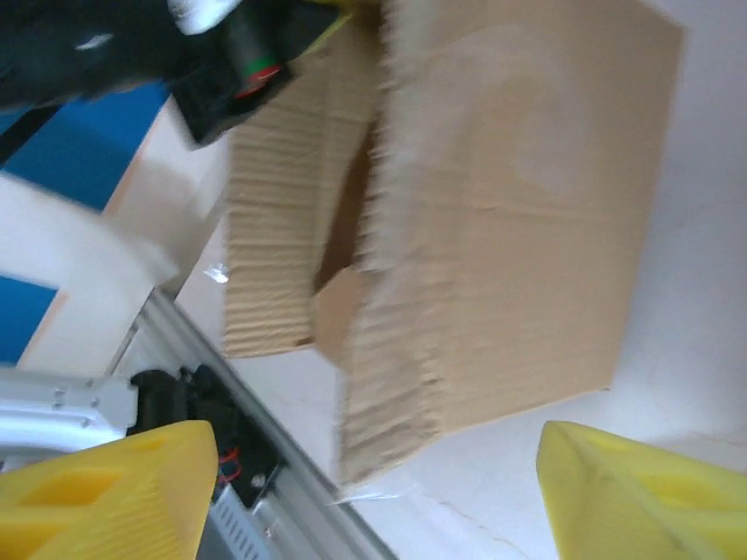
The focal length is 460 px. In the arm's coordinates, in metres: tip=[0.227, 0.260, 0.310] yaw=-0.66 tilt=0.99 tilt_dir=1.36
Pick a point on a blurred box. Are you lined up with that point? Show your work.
Blurred box: at (515, 221)
Spot straight below the gripper: (605, 462)
Gap right in the image ~ 0.008 m, after correcting for the viewing angle (in raw pixels, the point is left of the landing spot)
Gap up in the image ~ 0.097 m
Image right, in the arm's axes = (cos(yaw), sin(yaw)) = (cos(-0.66), sin(-0.66)) = (0.790, -0.613)
Image up, in the arm's axes = (-sin(yaw), cos(yaw)) = (0.613, 0.790)
Move = gap right * image right + gap up * image up = 0.008 * (0.790, -0.613) + 0.097 * (0.613, 0.790) = (0.066, 0.072) m
Target = tip + move = (0.227, 0.260) + (0.066, 0.072) = (0.293, 0.332) m
Distance to move = sqrt(0.066**2 + 0.072**2) = 0.098 m
Lined up (within 0.02 m)? 0.098 >= 0.02, so no
